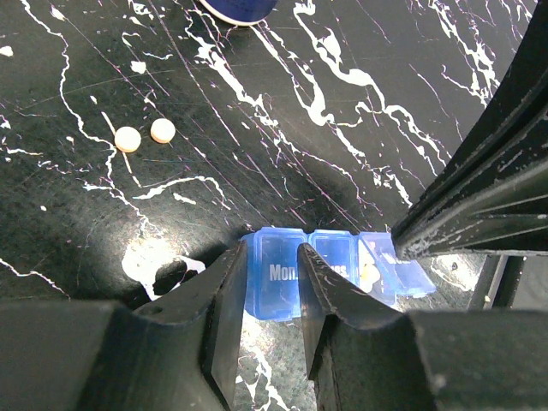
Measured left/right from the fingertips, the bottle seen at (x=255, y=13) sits 9 mm left.
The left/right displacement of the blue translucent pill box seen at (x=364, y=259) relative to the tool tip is 47 mm right.
